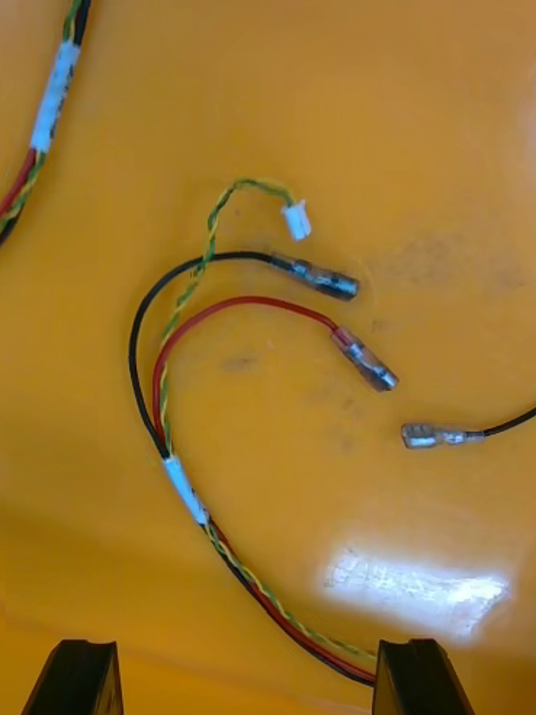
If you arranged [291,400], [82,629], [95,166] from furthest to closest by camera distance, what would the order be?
1. [82,629]
2. [291,400]
3. [95,166]

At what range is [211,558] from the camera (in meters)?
0.177

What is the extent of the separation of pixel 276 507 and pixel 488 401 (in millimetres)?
69

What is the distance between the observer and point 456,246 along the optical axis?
0.486 ft

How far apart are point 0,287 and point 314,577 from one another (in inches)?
5.00

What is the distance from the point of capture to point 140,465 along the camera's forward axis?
0.544ft

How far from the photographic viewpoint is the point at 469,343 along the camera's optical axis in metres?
0.157

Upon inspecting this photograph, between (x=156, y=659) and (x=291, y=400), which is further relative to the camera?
(x=156, y=659)

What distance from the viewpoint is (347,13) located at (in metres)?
0.130

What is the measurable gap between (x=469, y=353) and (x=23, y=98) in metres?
0.129

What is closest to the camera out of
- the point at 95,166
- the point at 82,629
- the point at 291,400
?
the point at 95,166

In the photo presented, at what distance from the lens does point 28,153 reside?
0.137 meters

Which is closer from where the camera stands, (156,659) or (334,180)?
(334,180)

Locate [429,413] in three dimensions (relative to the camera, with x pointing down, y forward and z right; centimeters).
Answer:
(1.6, 16.3, 4.5)

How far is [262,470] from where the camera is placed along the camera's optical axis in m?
0.168

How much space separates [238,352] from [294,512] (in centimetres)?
5.4

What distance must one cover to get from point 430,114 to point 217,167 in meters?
0.052

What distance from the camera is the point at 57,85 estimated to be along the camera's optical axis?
0.424 feet

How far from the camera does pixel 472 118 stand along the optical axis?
138 millimetres

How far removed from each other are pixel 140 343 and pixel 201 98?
0.205ft

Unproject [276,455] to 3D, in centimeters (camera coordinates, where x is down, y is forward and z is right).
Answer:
(2.9, 16.6, 0.2)

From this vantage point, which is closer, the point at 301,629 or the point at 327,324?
the point at 327,324

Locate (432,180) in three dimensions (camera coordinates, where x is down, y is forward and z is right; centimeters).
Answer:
(-4.3, 14.2, 4.0)
